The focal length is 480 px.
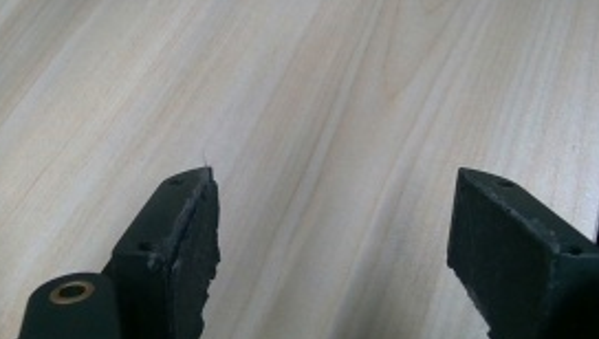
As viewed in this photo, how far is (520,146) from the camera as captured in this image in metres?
0.152

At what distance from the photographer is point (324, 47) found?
6.77 inches

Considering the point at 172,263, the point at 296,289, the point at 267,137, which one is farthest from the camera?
the point at 267,137

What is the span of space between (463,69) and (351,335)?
0.097 m

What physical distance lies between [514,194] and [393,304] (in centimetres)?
6.0

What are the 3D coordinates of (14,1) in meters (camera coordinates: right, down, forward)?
(-0.114, -0.068, 0.189)

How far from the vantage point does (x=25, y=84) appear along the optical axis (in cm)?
17.2

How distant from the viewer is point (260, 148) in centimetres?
15.7

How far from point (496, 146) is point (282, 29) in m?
0.085

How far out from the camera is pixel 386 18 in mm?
176

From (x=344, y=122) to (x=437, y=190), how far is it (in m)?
0.037

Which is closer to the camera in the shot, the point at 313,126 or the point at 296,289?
the point at 296,289

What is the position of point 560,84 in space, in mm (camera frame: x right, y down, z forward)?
(88, -28, 161)

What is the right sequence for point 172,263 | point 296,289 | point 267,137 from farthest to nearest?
point 267,137 → point 296,289 → point 172,263

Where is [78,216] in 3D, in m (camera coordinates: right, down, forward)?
(-0.070, 0.015, 0.149)

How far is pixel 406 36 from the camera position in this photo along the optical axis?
0.565ft

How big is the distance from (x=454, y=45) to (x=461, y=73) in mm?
12

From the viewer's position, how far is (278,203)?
14.8 cm

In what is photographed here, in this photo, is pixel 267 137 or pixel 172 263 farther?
pixel 267 137

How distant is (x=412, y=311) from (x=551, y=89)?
0.293ft

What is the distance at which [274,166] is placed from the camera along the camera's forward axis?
0.154m

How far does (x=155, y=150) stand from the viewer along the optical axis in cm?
15.8

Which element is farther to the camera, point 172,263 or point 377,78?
point 377,78
